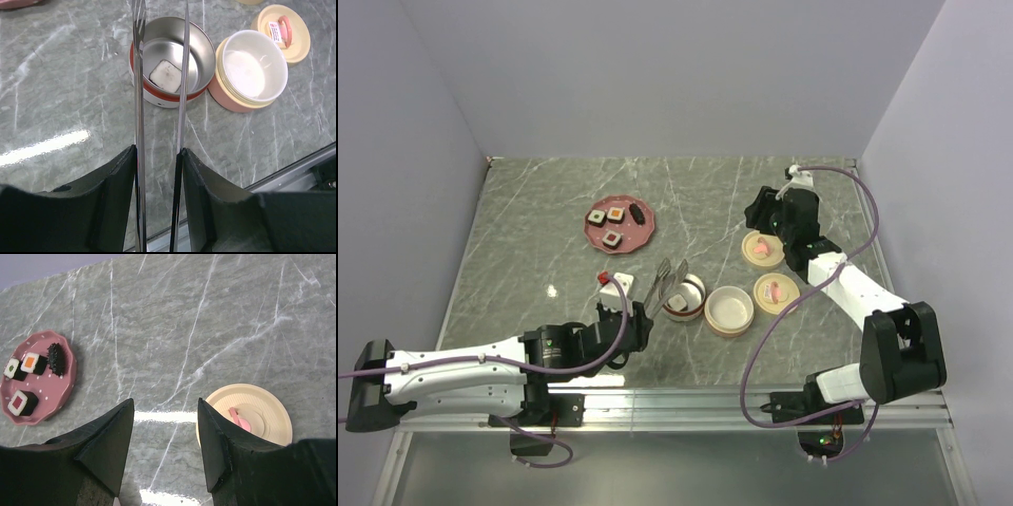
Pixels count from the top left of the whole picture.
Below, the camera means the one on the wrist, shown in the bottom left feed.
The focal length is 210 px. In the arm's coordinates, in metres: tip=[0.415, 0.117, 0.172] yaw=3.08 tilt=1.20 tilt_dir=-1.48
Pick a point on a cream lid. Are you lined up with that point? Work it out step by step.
Cream lid: at (262, 411)
Where the gripper would land if it went straight down: (209, 422)
Error right in the picture ≈ 0.070 m
Error up in the picture ≈ 0.010 m
Picture right, in the arm's axes = (cos(yaw), sin(yaw)) = (cos(3.08), sin(3.08)) = (-0.998, 0.062)
Picture up, in the arm's axes = (-sin(yaw), cos(yaw)) = (-0.062, -0.998)
Move = error right × picture right + error up × picture up = 0.070 × (-0.998, 0.062) + 0.010 × (-0.062, -0.998) = (-0.070, -0.006) m
Target = tip + move = (0.415, 0.117) + (-0.070, -0.006) = (0.345, 0.111) m
Distance to move = √((-0.070)² + (-0.006)²) = 0.070 m
Lined up (within 0.02 m)? 0.070 ≥ 0.02, so no
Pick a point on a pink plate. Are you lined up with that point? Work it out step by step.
Pink plate: at (57, 391)
Where the gripper would land if it went straight down: (209, 422)
Error right in the picture ≈ -0.286 m
Error up in the picture ≈ 0.065 m
Picture right, in the arm's axes = (cos(yaw), sin(yaw)) = (cos(3.08), sin(3.08)) = (-0.998, 0.062)
Picture up, in the arm's axes = (-sin(yaw), cos(yaw)) = (-0.062, -0.998)
Move = error right × picture right + error up × picture up = -0.286 × (-0.998, 0.062) + 0.065 × (-0.062, -0.998) = (0.281, -0.083) m
Target = tip + move = (0.415, 0.117) + (0.281, -0.083) = (0.696, 0.034) m
Distance to move = √(0.281² + (-0.083)²) = 0.293 m
Lined up (within 0.02 m)? 0.293 ≥ 0.02, so no
